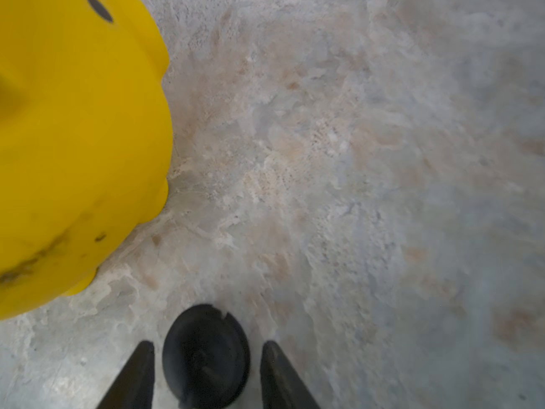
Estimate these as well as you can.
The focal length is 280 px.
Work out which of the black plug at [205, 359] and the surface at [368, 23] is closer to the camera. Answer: The black plug at [205, 359] is closest.
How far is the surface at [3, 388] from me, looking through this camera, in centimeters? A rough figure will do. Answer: It's roughly 11 centimeters from the lens.
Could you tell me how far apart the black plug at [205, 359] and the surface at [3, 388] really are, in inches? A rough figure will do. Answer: Straight line: 4 inches.
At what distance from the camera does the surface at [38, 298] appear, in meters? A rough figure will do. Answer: Close to 0.07 meters.
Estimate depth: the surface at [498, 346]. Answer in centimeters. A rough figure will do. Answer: The surface at [498, 346] sits about 12 centimeters away.
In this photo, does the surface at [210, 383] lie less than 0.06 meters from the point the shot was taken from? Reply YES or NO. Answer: NO
